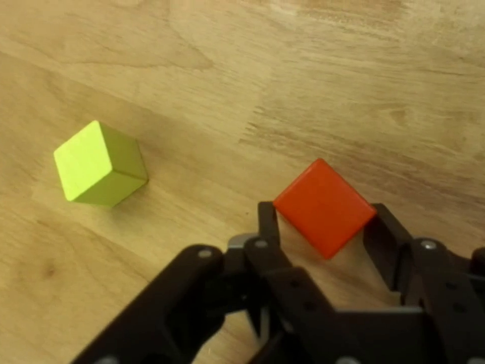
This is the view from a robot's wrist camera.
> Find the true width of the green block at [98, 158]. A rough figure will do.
approx. 5 cm
